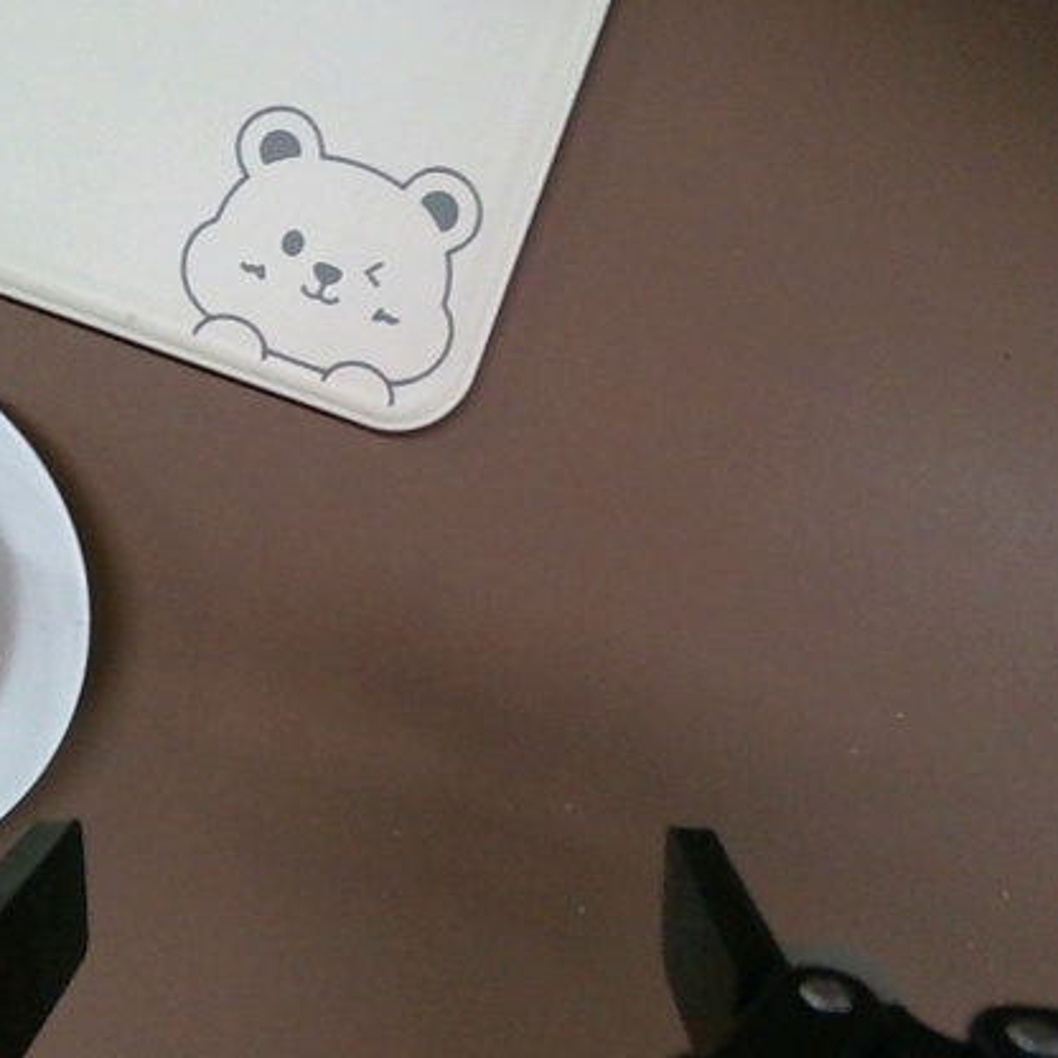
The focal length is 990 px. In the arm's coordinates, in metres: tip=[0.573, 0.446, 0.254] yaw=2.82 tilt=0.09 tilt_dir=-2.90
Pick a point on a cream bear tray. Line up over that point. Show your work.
Cream bear tray: at (235, 125)
Where the gripper would land: (369, 591)
Error right in the image ≈ -0.052 m
Error up in the image ≈ 0.196 m
Image right, in the arm's axes = (cos(yaw), sin(yaw)) = (cos(2.82), sin(2.82)) = (-0.949, 0.316)
Image up, in the arm's axes = (-sin(yaw), cos(yaw)) = (-0.316, -0.949)
Move = error right × image right + error up × image up = -0.052 × (-0.949, 0.316) + 0.196 × (-0.316, -0.949) = (-0.013, -0.202) m
Goal = tip + move = (0.573, 0.446) + (-0.013, -0.202) = (0.560, 0.244) m
Length of the move = √((-0.013)² + (-0.202)²) = 0.202 m
Lined up before moving (within 0.02 m)? 0.202 ≥ 0.02, so no
